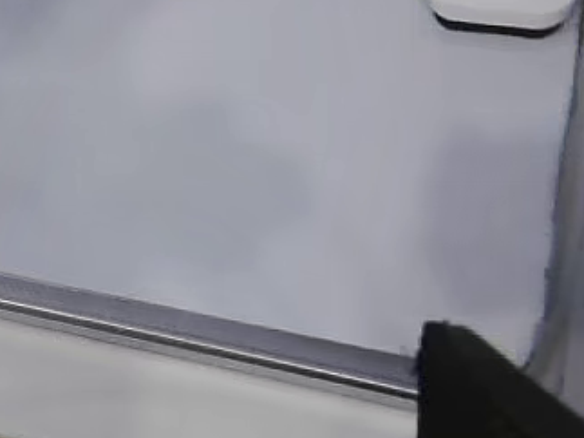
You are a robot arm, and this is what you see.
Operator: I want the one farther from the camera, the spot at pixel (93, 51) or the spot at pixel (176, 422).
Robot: the spot at pixel (93, 51)
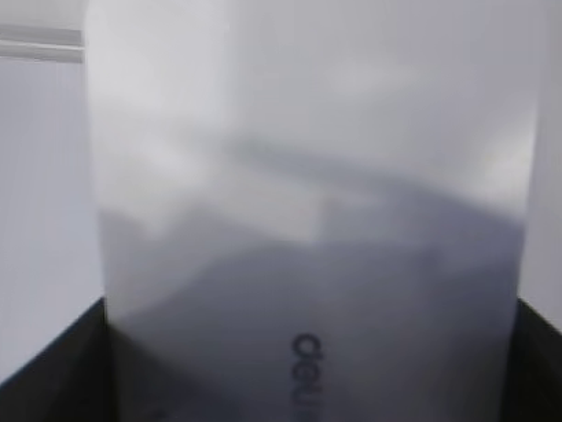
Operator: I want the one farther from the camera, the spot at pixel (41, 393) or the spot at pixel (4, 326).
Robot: the spot at pixel (4, 326)
